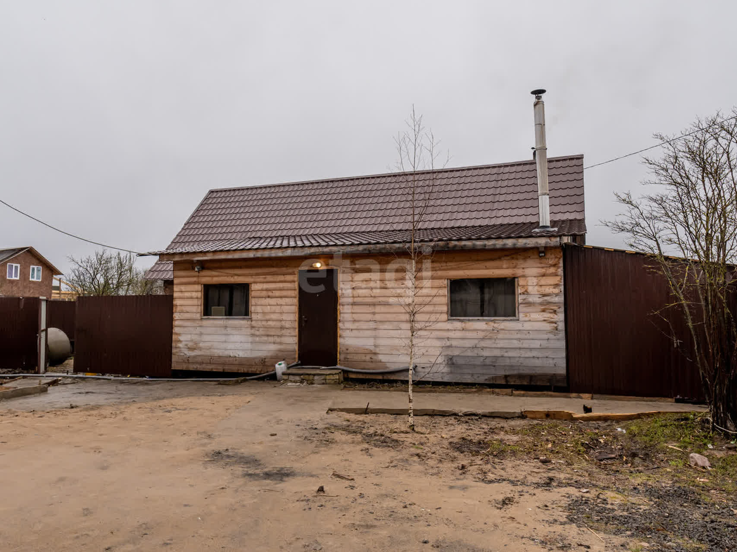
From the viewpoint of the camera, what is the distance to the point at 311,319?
11017 mm

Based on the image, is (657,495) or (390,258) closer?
(657,495)

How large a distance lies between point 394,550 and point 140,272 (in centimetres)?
3174

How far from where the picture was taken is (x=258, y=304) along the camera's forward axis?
11.4 m

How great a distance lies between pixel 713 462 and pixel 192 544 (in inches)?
204

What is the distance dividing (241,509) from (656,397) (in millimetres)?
7915

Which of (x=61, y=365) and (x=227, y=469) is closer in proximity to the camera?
(x=227, y=469)

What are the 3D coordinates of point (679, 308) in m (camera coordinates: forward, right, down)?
(8.68, 5.59, 0.59)

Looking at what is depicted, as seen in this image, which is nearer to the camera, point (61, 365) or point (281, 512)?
point (281, 512)

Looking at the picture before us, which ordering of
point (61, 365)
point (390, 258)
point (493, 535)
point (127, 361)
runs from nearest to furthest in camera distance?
point (493, 535), point (390, 258), point (127, 361), point (61, 365)

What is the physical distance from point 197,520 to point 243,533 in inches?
18.1

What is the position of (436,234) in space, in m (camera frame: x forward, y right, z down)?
(10.27, 1.45, -0.88)

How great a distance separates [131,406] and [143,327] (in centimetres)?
433

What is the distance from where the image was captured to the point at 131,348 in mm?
12547

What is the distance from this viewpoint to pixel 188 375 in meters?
12.0

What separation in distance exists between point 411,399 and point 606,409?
3271 mm

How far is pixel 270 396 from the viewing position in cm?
913

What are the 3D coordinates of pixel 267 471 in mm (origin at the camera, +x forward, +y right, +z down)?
(4925, -1032, 2006)

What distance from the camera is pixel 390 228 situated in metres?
11.9

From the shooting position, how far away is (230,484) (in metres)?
4.51

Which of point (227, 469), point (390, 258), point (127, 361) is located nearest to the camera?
point (227, 469)

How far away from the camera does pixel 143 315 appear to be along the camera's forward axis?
12.4m

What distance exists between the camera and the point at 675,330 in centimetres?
879
